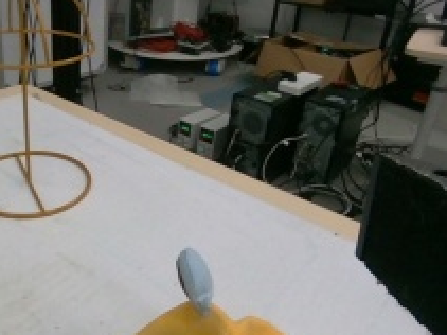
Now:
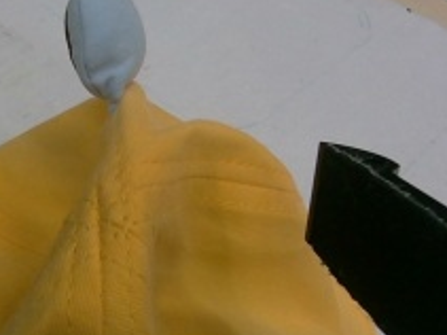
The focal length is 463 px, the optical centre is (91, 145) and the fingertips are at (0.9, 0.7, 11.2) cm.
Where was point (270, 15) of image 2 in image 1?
[249, 243]
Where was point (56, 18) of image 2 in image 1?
[105, 251]
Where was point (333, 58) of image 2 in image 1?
[297, 271]
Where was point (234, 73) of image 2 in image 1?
[234, 284]
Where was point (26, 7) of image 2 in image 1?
[82, 243]
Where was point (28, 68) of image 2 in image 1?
[95, 289]
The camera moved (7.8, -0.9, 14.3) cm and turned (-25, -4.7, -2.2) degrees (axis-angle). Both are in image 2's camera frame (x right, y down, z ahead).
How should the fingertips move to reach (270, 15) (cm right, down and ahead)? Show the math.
In image 1: (249, 243)
Lens distortion: small
Corrected for the turn = (249, 243) rotated by (25, 4.7, 2.2) degrees = (293, 45)
Disparity in y = 45 - 15 = 30 px
Pixels from centre = 45 - 145 = -100 px
Depth = (focal length * move down - pixels from centre * move ahead) / disparity = (463 * (-0.9) - (-100) * 14.3) / 30 = (-416.7 - (-1430)) / 30 = 1013.3 / 30 = 33.8 cm
Right of the camera = (x - centre x) * depth / focal length = (270 - 91) * 33.8 / 463 = 13.1 cm
Down from the camera = (y - centre y) * depth / focal length = (15 - 145) * 33.8 / 463 = -9.5 cm
Offset = (right, down, depth) - fingertips = (13.1, -9.5, 33.8) - (0.9, 0.7, 11.2) = (12.2, -10.2, 22.6) cm
If I closed now, would that point be between the fingertips? no
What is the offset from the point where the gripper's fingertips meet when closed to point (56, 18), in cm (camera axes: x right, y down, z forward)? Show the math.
In image 1: (105, 251)
Lens distortion: small
Corrected for the turn = (105, 251) rotated by (25, 4.7, 2.2) degrees = (144, 47)
Disparity in x = 144 - 56 = 88 px
Pixels from centre = 144 - 91 = 53 px
Depth = (focal length * move right - pixels from centre * move ahead) / disparity = (463 * 7.8 - 53 * 14.3) / 88 = (3611.4 - 757.9) / 88 = 2853.5 / 88 = 32.4 cm
Right of the camera = (x - centre x) * depth / focal length = (56 - 91) * 32.4 / 463 = -2.4 cm
Down from the camera = (y - centre y) * depth / focal length = (18 - 145) * 32.4 / 463 = -8.9 cm
Offset = (right, down, depth) - fingertips = (-2.4, -8.9, 32.4) - (0.9, 0.7, 11.2) = (-3.3, -9.6, 21.2) cm
If I closed now, would that point be between the fingertips? no
